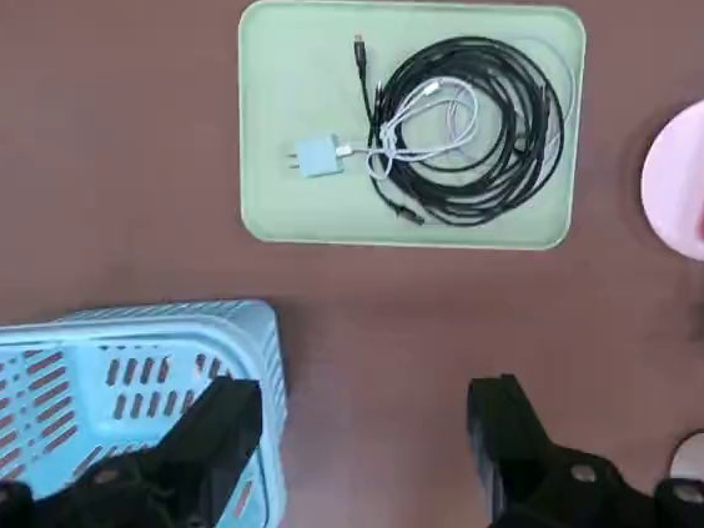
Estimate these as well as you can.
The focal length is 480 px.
[request] How wide should I open the fingers to get around the green tray seen at column 283, row 68? A rough figure will do. Write numbers in words.
[reply] Twenty-seven centimetres
[request] Can u tell how long the green tray seen at column 283, row 68 is
A rough figure will do. Write numbers in words.
[reply] Thirty-eight centimetres
[request] How far is the white charger seen at column 317, row 156 away from the green tray seen at column 283, row 68? A rough figure will do. Write numbers in words.
[reply] Ten centimetres
